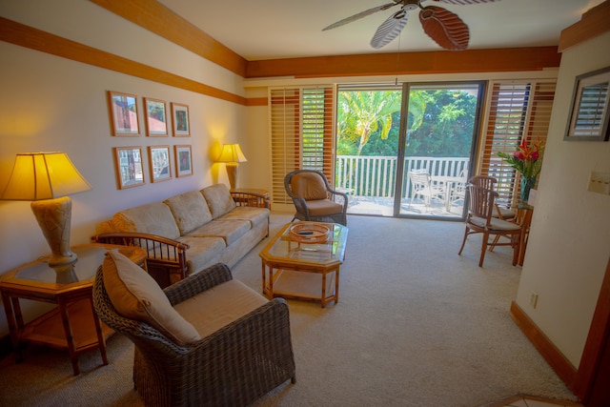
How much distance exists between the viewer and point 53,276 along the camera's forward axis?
1.75 meters

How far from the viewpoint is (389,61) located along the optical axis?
456 centimetres

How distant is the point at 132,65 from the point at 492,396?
378cm

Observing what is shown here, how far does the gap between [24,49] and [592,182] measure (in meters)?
3.59

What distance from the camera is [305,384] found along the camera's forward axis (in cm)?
170

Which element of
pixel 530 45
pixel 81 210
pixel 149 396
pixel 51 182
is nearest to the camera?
pixel 149 396

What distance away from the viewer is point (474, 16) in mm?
3162

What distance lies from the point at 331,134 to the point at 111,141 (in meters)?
3.36

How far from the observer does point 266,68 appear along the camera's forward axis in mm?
5023

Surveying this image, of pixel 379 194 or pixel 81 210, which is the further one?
pixel 379 194

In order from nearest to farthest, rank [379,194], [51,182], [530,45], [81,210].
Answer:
[51,182] < [81,210] < [530,45] < [379,194]

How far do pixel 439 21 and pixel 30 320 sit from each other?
3.71 metres

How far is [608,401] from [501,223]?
6.77ft

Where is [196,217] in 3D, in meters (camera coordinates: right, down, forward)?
(-1.23, 0.16, 3.27)

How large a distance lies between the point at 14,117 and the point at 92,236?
98cm

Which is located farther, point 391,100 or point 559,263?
point 391,100

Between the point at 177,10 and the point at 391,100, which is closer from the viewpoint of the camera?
the point at 177,10

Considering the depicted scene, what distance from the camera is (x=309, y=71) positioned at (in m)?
4.87

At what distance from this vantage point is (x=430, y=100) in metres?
5.40

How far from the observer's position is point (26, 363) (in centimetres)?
182

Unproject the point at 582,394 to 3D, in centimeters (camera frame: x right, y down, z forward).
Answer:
(153, 105, 158)

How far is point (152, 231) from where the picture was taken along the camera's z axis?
261 cm

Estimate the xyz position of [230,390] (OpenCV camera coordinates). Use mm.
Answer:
(-360, 900, 1381)
